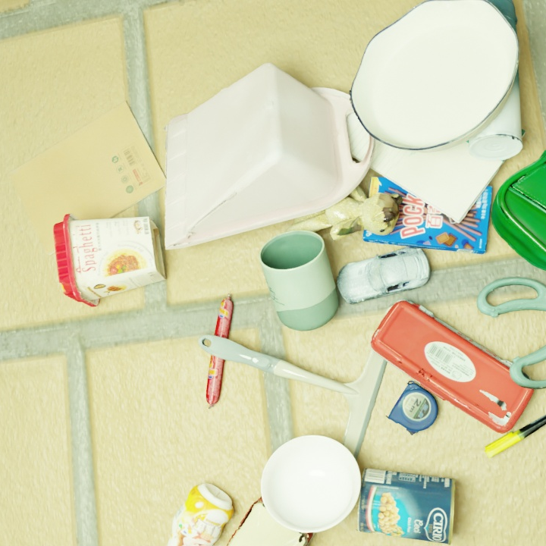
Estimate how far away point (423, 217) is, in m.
0.886
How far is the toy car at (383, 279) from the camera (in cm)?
89.5
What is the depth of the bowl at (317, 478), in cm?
83.7
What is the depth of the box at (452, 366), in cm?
85.8
